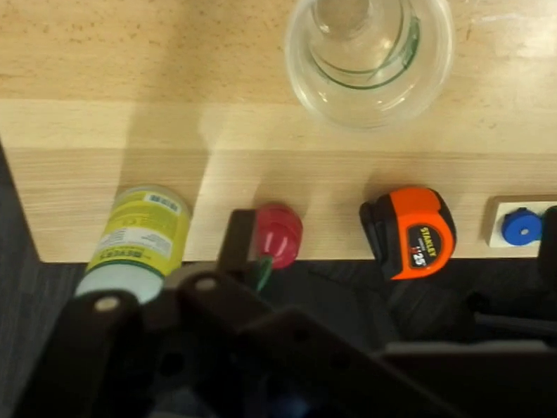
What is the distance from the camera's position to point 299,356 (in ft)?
0.275

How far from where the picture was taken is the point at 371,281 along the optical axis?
1.646 meters

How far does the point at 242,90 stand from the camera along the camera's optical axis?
1.373 ft

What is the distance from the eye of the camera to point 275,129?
438mm

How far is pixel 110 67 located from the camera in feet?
1.336

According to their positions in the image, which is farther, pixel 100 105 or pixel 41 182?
pixel 41 182

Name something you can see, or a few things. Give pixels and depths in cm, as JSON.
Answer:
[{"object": "orange-black tape measure", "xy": [419, 233], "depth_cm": 44.1}]

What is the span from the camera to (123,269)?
37.3 centimetres

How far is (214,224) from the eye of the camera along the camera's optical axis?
0.493 meters

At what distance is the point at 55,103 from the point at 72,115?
1.4cm

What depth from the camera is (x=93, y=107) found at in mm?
426

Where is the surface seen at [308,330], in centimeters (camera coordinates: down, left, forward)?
(2.1, -0.5, 9.0)

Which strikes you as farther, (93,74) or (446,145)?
(446,145)

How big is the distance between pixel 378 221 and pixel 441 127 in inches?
3.88

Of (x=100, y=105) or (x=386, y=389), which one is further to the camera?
(x=100, y=105)

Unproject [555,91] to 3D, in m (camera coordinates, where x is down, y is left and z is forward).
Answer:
(-0.100, -0.236, 0.423)

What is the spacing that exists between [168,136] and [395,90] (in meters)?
0.193

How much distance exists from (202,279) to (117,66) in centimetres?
33.5
